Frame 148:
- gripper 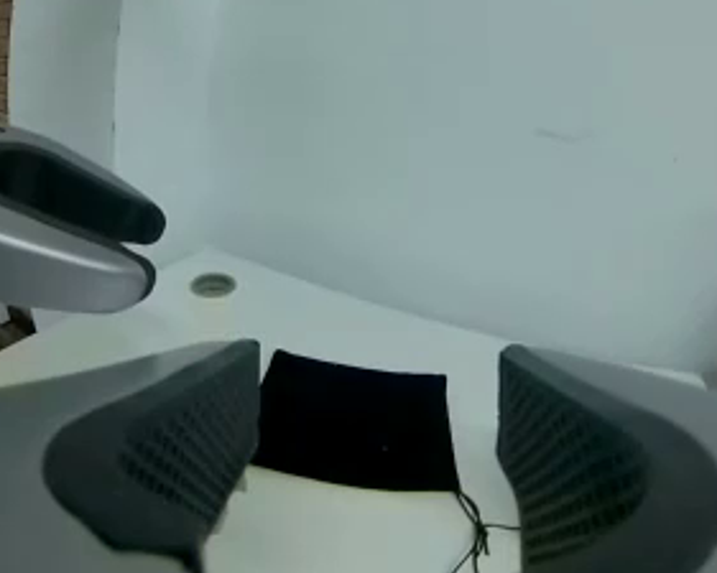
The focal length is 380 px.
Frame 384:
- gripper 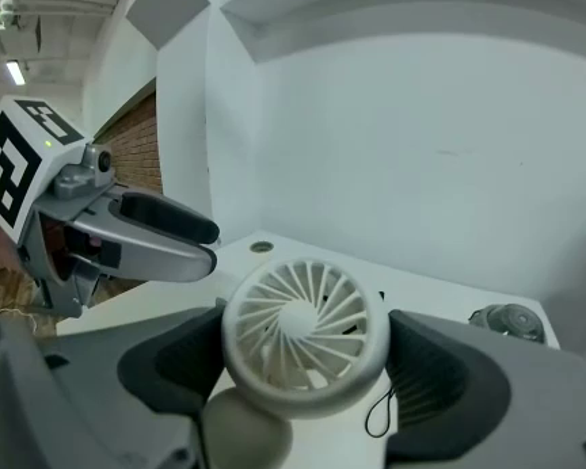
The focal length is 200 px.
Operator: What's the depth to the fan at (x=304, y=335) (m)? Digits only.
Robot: 0.069
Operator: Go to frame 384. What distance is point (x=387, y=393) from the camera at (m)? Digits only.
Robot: 0.216
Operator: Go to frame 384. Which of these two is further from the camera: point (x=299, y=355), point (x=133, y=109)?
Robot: point (x=133, y=109)
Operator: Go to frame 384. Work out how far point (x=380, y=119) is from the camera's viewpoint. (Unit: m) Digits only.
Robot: 0.433
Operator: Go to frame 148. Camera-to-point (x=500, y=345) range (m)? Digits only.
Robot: 0.545
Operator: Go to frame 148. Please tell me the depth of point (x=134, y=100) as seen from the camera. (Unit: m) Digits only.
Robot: 0.496
